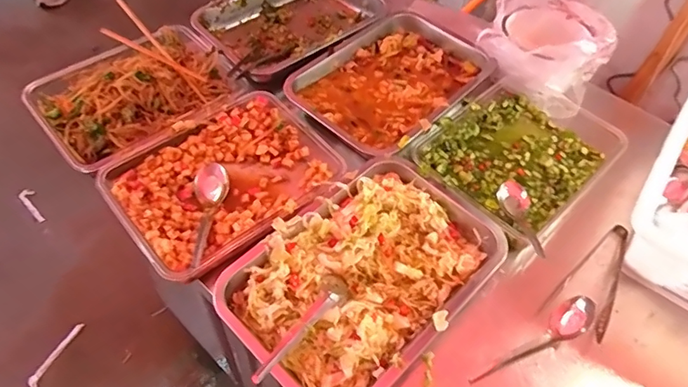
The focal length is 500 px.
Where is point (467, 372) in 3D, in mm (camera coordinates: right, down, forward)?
(136, 198, 551)

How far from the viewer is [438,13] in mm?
957

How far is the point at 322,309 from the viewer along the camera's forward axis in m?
0.540

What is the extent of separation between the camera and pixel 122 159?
0.654 metres

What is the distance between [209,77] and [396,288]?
43.9 cm

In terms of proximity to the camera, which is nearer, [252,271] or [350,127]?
[252,271]

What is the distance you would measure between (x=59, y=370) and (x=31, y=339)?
125 millimetres

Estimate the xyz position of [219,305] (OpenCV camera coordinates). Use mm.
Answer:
(-136, 122, 543)

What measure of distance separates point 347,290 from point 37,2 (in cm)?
248.9

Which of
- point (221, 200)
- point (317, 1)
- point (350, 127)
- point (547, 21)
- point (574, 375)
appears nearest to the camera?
point (574, 375)

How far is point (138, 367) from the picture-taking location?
1.308 meters

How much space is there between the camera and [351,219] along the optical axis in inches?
24.15

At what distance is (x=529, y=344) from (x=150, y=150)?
0.531 metres

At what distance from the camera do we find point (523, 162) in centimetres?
72.6

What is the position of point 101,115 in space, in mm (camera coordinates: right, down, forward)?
(-327, -106, 672)

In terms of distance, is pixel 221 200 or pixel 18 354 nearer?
pixel 221 200

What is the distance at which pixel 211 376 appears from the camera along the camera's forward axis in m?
1.296

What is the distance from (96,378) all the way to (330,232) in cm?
100.9

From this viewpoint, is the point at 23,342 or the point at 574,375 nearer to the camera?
the point at 574,375

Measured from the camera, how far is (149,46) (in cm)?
79.3

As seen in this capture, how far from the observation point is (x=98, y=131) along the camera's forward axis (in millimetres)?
675

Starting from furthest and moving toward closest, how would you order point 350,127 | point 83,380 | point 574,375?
1. point 83,380
2. point 350,127
3. point 574,375
